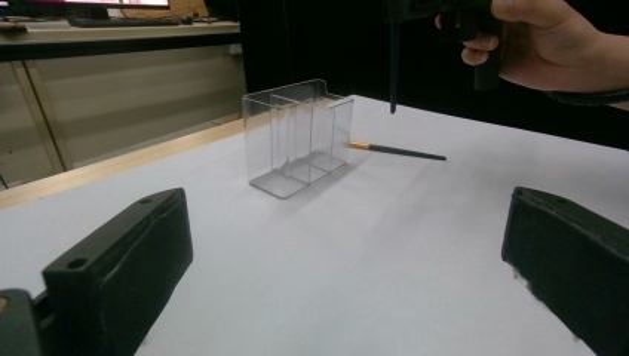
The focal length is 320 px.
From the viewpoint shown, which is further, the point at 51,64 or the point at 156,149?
the point at 51,64

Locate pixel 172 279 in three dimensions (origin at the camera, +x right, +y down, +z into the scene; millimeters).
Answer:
(-34, 24, 75)

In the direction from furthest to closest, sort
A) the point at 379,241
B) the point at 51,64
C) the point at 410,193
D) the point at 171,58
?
the point at 171,58
the point at 51,64
the point at 410,193
the point at 379,241

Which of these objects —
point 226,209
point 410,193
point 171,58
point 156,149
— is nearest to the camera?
point 226,209

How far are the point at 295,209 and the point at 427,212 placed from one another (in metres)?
0.135

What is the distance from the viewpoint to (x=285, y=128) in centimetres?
30.6

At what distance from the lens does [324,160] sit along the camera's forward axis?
14.73 inches

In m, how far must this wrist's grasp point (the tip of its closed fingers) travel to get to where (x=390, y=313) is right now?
0.143

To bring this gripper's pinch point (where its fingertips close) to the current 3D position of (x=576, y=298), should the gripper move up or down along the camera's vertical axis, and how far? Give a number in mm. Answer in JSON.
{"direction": "down", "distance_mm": 18}

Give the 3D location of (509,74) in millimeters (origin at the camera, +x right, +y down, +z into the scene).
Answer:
(204, -109, 336)

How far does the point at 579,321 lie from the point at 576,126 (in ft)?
3.207

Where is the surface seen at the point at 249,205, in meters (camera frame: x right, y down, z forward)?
(-0.067, 0.028, 0.330)

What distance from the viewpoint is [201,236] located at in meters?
0.284

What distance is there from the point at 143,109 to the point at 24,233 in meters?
1.379

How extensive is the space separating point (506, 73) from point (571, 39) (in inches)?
2.38

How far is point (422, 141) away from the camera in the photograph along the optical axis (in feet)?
1.646

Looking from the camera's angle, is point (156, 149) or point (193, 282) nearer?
point (193, 282)

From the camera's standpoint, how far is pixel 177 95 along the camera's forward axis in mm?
1609

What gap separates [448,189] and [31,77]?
1422 mm

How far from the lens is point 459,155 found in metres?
0.461

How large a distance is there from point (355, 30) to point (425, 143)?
842mm

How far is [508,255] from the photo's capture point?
0.280 feet

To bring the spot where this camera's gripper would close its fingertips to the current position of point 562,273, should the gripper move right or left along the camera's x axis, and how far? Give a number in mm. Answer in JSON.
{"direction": "right", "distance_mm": 45}

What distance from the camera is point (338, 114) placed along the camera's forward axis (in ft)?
1.205

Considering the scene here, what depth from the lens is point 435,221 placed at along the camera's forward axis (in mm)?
317

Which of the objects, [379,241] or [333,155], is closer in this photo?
[379,241]

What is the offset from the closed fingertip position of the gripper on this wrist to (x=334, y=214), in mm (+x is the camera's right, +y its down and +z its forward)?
(10, 28, 209)
